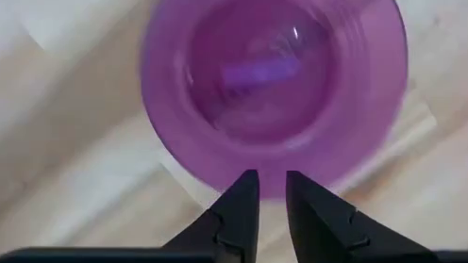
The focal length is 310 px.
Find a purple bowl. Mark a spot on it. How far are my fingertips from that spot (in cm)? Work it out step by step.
Where the fingertips would meet: at (271, 185), depth ≈ 11.0 cm
Purple bowl: at (275, 66), depth ≈ 18.0 cm
Ahead = object depth − fingertip depth = 18.0 − 11.0 = 7.0 cm
Right of the fingertips ≈ 0.9 cm
Down from the fingertips ≈ -5.8 cm
Straight-line distance = √(ahead² + right² + down²) = √(7.0² + 0.9² + (-5.8)²) = 9.1 cm
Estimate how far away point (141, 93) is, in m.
0.18
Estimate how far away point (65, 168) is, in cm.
18.4
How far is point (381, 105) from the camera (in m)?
0.20
